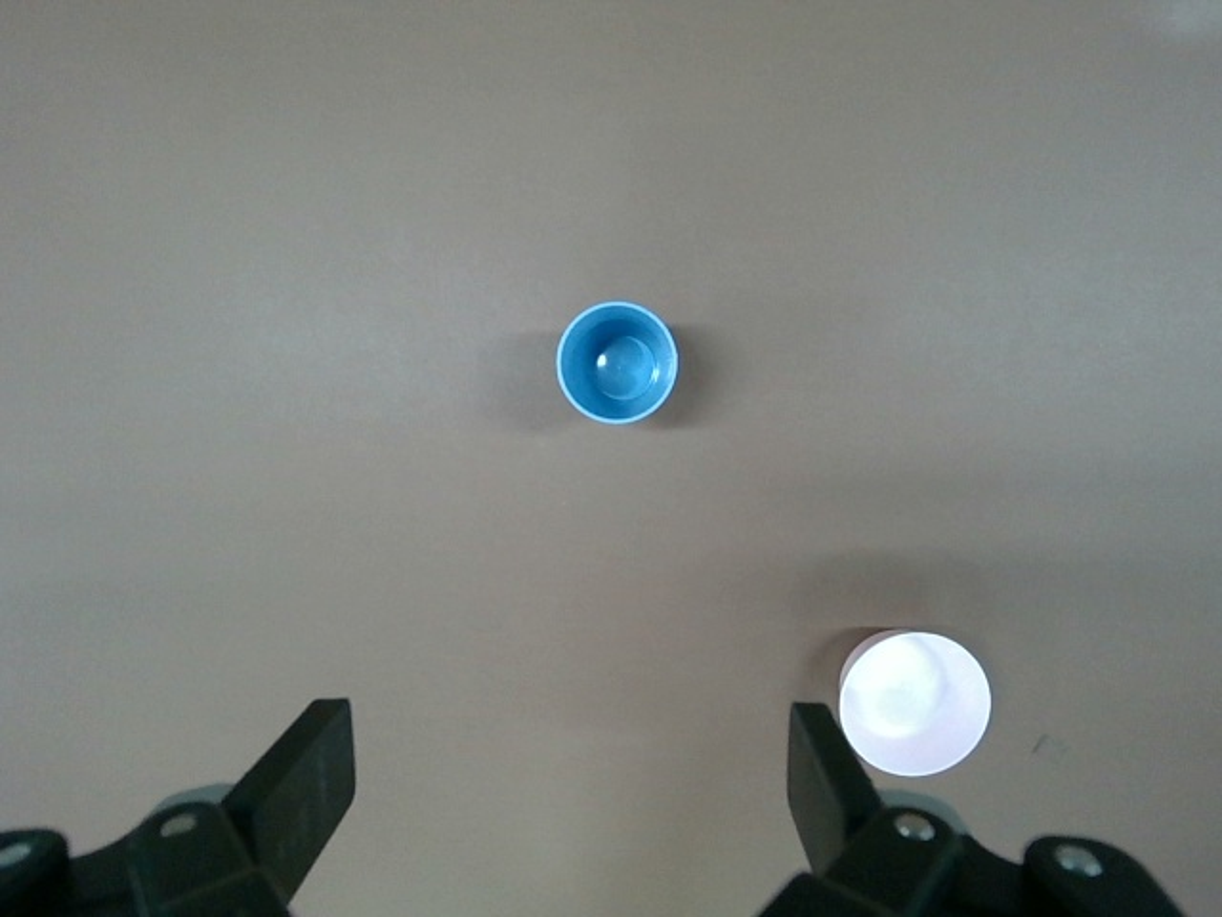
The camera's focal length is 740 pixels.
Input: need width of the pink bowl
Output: 11.8 cm.
